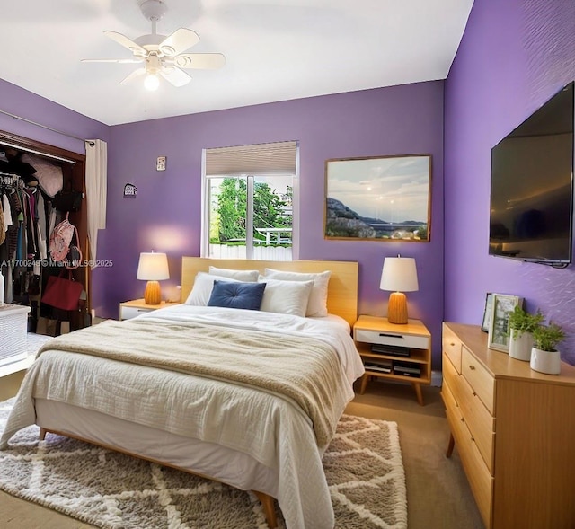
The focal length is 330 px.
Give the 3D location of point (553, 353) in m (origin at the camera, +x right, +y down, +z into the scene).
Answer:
(0.87, 0.29, 1.09)

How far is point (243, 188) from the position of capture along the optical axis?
3848 mm

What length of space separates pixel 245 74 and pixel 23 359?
11.4 feet

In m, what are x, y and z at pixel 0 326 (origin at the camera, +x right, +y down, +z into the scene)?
(-2.60, 0.56, 3.02)

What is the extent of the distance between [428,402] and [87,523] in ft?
7.82

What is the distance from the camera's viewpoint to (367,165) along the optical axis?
3.25 metres

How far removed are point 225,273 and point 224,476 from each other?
2.09 meters

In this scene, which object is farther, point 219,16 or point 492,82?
point 219,16

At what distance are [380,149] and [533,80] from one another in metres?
1.83

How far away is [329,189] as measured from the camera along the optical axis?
3.37 metres

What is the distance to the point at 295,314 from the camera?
2803mm

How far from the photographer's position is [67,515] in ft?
4.85

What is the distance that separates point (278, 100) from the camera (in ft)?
11.5

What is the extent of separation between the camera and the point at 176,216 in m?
4.00

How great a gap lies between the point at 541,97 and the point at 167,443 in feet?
7.38

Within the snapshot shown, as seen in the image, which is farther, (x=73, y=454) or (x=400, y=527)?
(x=73, y=454)

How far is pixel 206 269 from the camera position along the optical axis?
3.77 metres

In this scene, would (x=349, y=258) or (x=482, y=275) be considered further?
(x=349, y=258)

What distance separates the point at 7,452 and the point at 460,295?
3071mm

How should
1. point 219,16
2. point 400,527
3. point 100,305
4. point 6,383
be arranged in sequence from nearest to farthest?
point 400,527
point 219,16
point 6,383
point 100,305

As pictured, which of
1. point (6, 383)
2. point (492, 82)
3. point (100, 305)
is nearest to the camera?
point (492, 82)

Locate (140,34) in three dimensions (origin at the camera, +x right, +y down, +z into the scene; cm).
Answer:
(-107, -167, 242)

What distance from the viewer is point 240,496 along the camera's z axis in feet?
5.24
